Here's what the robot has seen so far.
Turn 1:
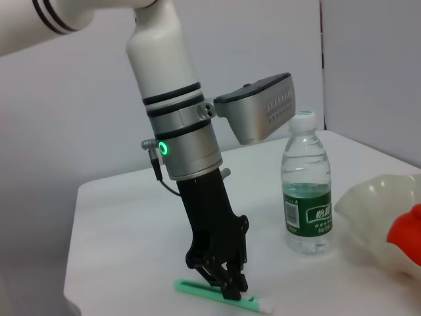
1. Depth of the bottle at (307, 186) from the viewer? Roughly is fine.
47 cm
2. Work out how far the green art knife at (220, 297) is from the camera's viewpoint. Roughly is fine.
45 cm
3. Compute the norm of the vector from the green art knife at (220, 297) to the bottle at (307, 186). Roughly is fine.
16 cm
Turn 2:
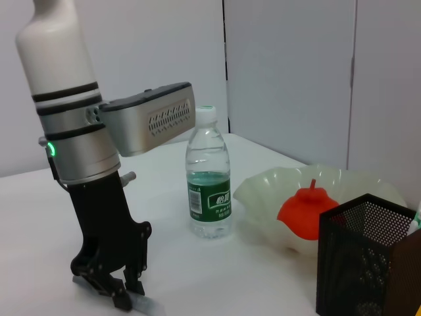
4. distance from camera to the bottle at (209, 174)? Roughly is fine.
52 cm
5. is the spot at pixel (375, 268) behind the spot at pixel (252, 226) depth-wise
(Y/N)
N
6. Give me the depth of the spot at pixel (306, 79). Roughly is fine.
75 cm
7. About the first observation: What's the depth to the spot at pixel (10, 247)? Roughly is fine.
89 cm
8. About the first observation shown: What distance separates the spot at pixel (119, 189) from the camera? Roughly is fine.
81 cm
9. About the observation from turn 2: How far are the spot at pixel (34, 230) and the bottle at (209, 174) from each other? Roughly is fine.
29 cm
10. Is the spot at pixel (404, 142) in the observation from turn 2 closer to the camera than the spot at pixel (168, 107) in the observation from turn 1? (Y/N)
N
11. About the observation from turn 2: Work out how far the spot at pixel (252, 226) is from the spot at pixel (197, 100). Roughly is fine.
50 cm
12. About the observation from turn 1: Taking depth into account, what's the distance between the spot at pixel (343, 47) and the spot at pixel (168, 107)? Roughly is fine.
60 cm
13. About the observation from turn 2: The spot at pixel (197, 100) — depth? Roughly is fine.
100 cm
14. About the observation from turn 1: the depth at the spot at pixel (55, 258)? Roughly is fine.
93 cm
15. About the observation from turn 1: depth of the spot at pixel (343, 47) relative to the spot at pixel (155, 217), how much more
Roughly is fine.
18 cm
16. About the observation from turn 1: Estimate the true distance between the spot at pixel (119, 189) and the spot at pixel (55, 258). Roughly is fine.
27 cm
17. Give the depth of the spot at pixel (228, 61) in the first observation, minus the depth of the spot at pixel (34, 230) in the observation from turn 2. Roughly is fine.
28 cm
